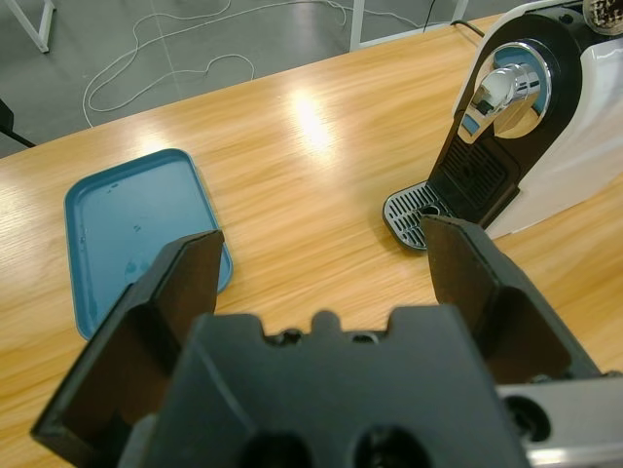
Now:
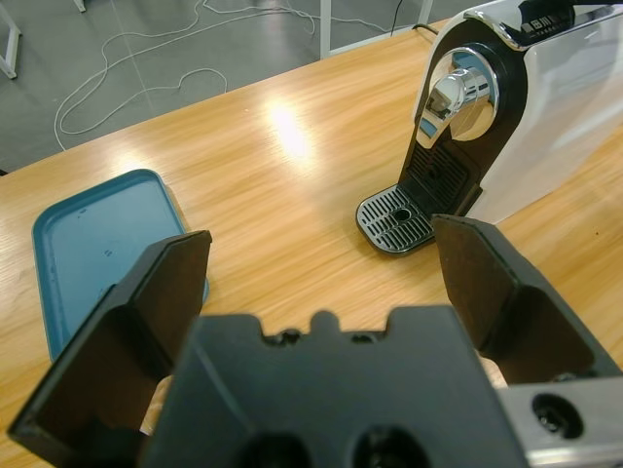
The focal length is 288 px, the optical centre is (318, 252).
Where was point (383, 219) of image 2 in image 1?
[410, 215]
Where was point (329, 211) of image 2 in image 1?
[355, 203]
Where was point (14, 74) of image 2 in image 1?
[46, 48]
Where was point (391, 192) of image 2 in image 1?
[421, 188]
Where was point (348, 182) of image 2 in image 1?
[376, 176]
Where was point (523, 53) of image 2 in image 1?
[580, 52]
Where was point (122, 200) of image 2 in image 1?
[152, 177]
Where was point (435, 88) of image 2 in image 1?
[483, 82]
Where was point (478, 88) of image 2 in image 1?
[529, 85]
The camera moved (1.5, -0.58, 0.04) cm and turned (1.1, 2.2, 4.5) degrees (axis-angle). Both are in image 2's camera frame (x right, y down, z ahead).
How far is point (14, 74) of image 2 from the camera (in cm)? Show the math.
Match in image 1: (46, 48)
Lens distortion: too large to triangulate
Depth ≈ 179.5 cm
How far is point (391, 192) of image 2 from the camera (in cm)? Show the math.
Match in image 1: (421, 188)
Lens distortion: small
Corrected for the turn = (421, 188) rotated by (-1.1, -2.2, -4.5) degrees = (403, 187)
Disparity in x = 403 - 391 = 12 px
Pixels from centre = 403 - 318 = 85 px
Depth = (focal length · move right - pixels from centre · move ahead) / disparity = (288 · 1.5 - 85 · 0.04) / 12 = (432 - 3.4) / 12 = 428.6 / 12 = 35.7 cm
